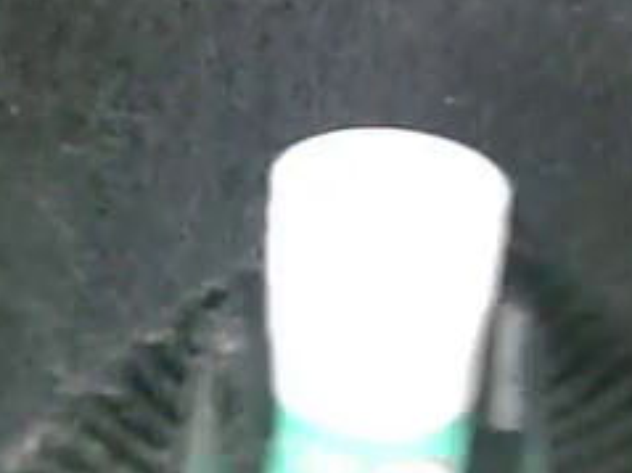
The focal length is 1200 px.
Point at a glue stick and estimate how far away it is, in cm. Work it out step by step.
Pixel: (387, 223)
Edge pixels: (267, 458), (463, 467)
Size in the image = √((463 − 267)² + (467 − 458)²) = 196 px
Physical size ≈ 2.1 cm
Distance = focal length × physical size / size in the image = 1200 × 2.1 / 196 = 12.9 cm
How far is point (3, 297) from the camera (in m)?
0.145
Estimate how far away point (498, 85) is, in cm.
14.0
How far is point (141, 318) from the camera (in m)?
0.146
